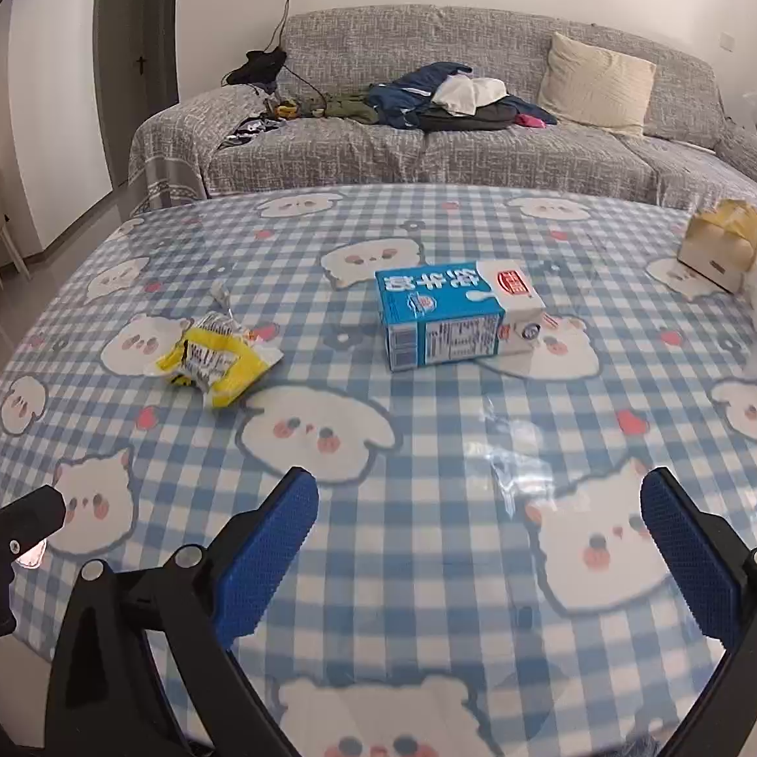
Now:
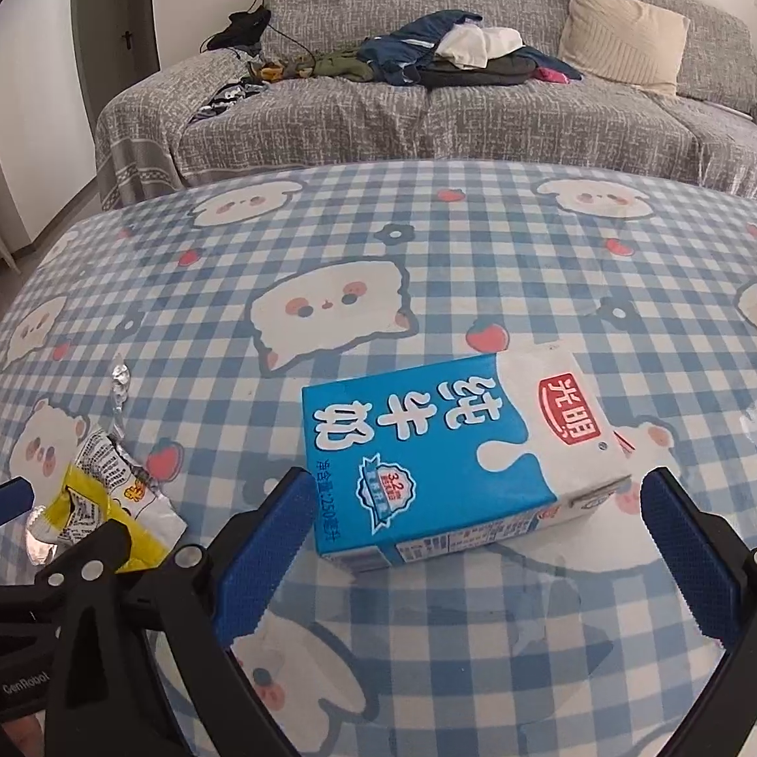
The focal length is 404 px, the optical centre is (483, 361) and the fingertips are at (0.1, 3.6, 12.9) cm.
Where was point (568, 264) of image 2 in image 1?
[524, 244]
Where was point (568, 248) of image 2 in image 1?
[525, 236]
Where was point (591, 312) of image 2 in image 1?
[537, 266]
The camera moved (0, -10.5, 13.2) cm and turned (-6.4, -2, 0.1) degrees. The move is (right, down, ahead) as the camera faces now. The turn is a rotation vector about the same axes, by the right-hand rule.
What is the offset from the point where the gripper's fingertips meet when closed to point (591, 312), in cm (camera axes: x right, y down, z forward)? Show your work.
In image 1: (537, 266)
Lens distortion: small
Corrected for the turn = (537, 266) rotated by (6.4, 2, -0.1) degrees = (553, 216)
Shift in y = 216 - 312 = -96 px
Pixels from centre = 216 - 361 = -145 px
Depth = (focal length * move down - pixels from centre * move ahead) / shift = (404 * (-10.5) - (-145) * 13.2) / (-96) = (-4242 - (-1914)) / (-96) = -2328 / (-96) = 24.2 cm
Right of the camera: about 6.7 cm
Down from the camera: about -3.0 cm
From the fingertips = (right, down, depth) - fingertips = (6.7, -3.0, 24.2) - (0.1, 3.6, 12.9) = (6.6, -6.6, 11.3) cm
Between the fingers? no
